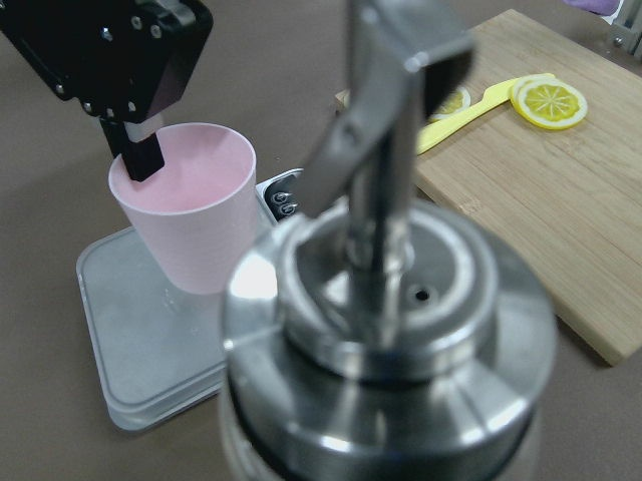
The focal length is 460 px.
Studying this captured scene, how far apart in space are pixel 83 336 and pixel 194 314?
0.107 m

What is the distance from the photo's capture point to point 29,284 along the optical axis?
1.253 ft

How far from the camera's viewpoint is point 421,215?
0.395ft

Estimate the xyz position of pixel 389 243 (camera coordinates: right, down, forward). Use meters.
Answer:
(0.015, 0.001, 0.100)

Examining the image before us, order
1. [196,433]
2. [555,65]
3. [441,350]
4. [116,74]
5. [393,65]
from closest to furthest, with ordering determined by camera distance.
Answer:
[393,65]
[441,350]
[116,74]
[196,433]
[555,65]

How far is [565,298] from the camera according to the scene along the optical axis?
31.0 cm

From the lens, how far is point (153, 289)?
12.59 inches

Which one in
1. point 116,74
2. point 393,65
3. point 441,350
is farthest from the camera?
point 116,74

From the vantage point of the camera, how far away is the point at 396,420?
0.318 feet

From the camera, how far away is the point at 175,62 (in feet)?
0.664

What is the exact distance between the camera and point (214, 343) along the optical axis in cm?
29.3

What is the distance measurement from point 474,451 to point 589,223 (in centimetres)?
29.9

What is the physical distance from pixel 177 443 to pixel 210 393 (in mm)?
40

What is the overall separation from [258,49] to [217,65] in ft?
0.174

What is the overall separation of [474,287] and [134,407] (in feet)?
0.787

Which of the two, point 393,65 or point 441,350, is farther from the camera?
point 441,350

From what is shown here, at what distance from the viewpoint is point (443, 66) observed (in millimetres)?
73

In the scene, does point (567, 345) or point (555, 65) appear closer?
point (567, 345)

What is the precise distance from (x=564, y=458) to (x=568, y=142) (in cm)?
25.0

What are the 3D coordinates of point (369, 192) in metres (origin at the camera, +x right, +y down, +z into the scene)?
(0.009, -0.009, 0.091)

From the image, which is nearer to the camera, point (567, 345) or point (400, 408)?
point (400, 408)

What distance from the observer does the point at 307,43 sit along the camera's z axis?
0.548m

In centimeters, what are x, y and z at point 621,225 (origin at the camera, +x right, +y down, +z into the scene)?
(21.8, -1.0, 33.7)
